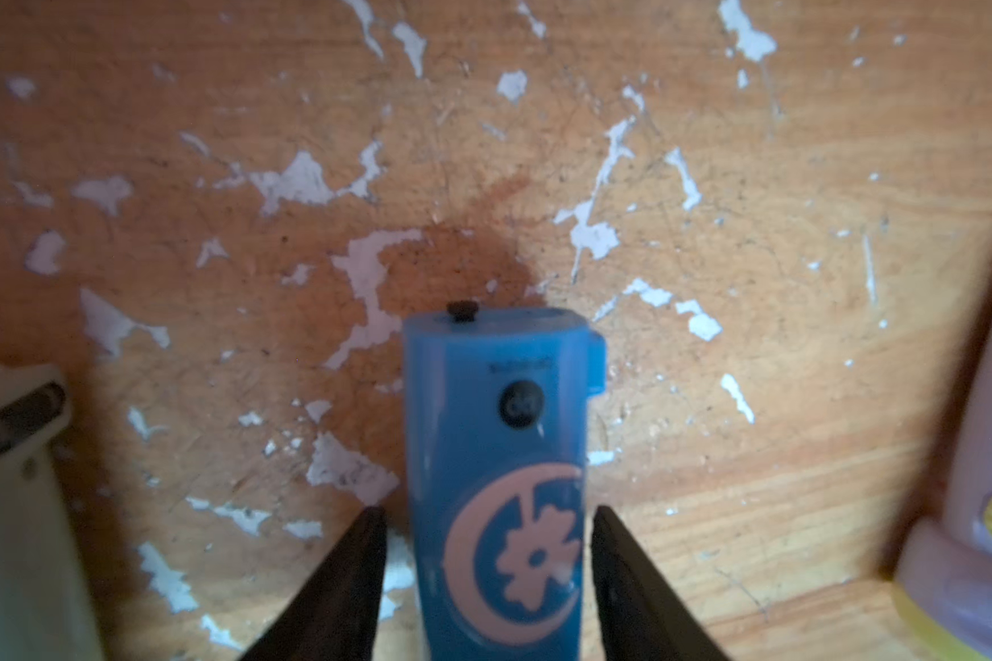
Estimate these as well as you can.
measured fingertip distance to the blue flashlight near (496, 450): 4 cm
